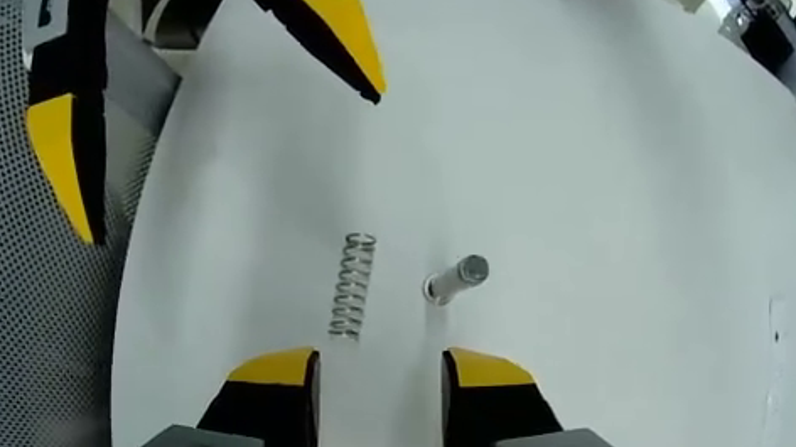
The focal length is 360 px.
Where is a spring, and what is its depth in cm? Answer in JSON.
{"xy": [354, 285], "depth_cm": 17.8}
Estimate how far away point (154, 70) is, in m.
0.204
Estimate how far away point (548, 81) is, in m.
0.242
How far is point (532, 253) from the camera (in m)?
0.189
